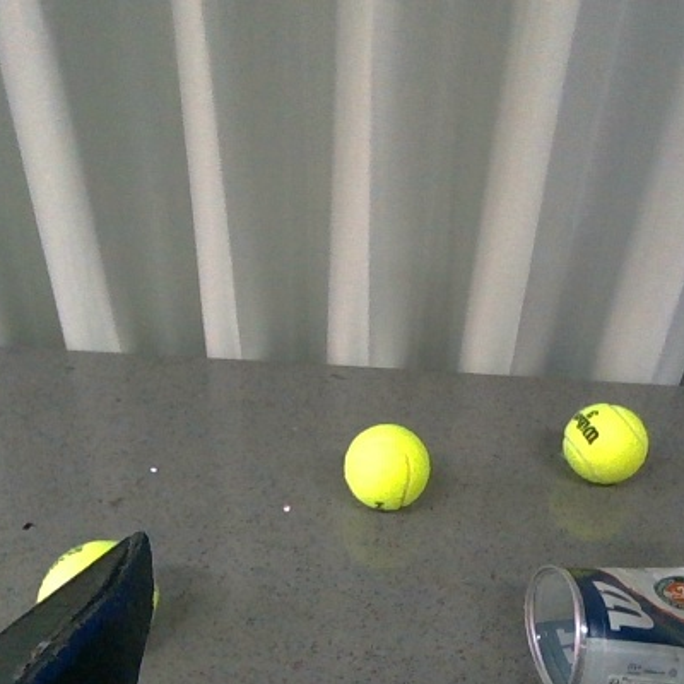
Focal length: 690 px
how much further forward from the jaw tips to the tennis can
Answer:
183 mm
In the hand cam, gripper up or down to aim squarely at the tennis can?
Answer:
down
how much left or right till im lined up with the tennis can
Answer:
135 mm right
